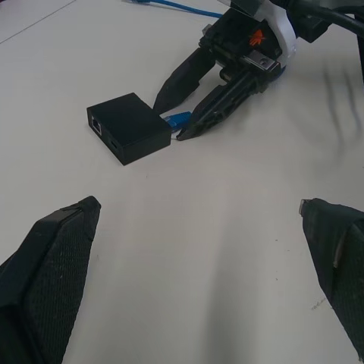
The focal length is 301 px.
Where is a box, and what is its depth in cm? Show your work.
Position in the image: (129, 129)
Edge pixels: (101, 139), (156, 113)
Size in the image = √((156 − 101)² + (139 − 113)²) = 61 px
Real size ≈ 4.9 cm
Distance from the camera = focal length × real size ÷ size in the image = 301 × 4.9 ÷ 61 = 24.2 cm
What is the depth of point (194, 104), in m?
0.276
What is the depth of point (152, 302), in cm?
16.7
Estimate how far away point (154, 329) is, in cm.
15.7
